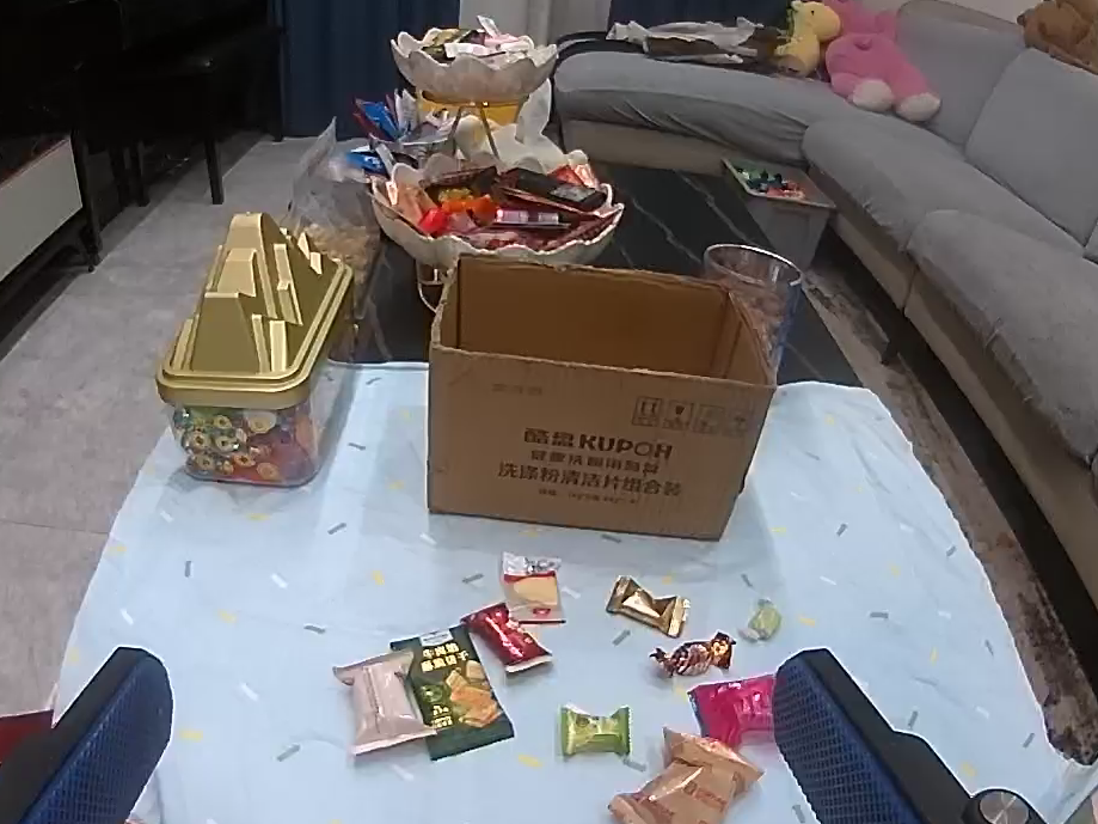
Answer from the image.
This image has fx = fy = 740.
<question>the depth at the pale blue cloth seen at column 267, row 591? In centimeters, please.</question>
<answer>50.5</answer>
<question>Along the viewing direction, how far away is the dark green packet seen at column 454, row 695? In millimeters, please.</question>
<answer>439</answer>
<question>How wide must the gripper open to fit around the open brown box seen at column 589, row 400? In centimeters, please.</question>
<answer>22.8</answer>
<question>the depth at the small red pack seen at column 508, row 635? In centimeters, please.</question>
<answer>46.8</answer>
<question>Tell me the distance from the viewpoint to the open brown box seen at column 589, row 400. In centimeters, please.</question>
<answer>48.3</answer>
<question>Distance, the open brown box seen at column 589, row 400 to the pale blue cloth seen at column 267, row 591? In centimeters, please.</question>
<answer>26.2</answer>
